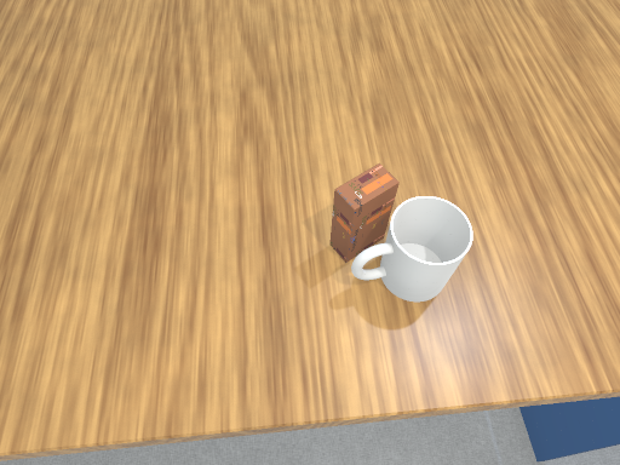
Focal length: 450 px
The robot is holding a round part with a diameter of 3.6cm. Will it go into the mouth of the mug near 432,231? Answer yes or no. Yes.
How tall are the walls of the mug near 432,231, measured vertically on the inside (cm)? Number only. 7.7
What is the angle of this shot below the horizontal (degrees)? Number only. 58
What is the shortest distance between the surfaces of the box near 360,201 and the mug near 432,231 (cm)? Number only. 1.1
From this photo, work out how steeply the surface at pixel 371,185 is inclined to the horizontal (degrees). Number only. 0
